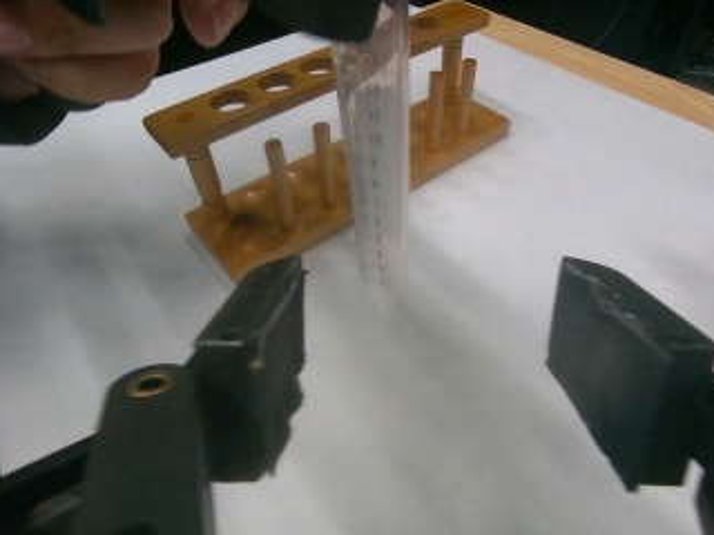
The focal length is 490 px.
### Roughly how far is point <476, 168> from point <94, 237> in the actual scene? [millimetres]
269 millimeters

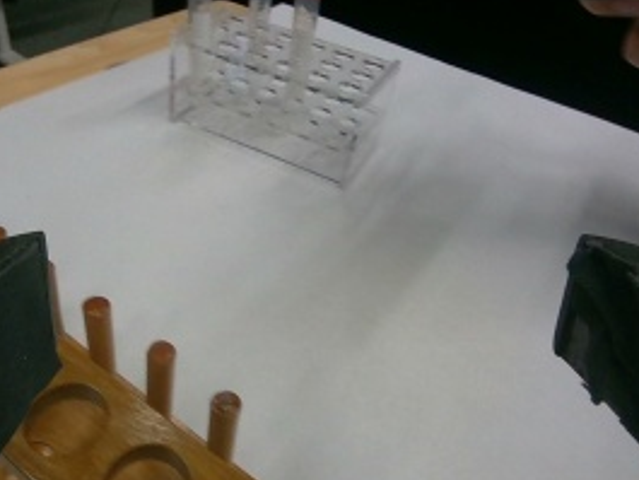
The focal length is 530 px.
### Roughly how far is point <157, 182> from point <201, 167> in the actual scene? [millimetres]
36 millimeters

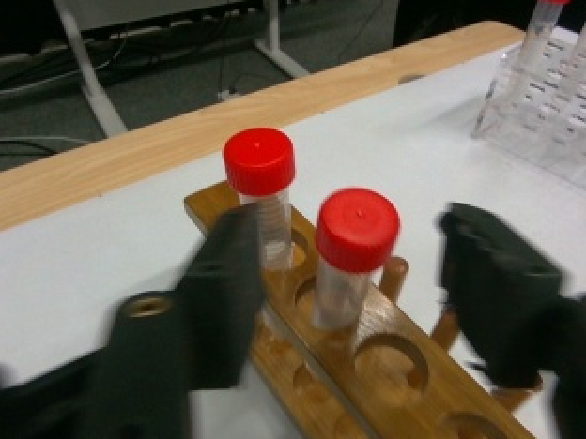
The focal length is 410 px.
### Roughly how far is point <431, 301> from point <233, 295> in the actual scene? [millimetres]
190 millimeters

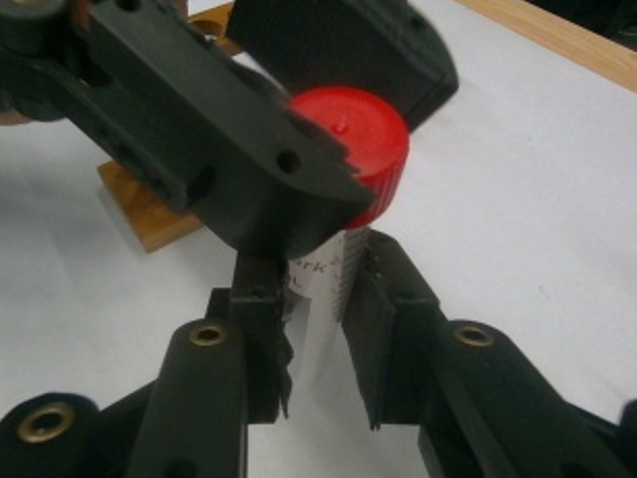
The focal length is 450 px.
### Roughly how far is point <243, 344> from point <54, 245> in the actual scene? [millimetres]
222 millimeters

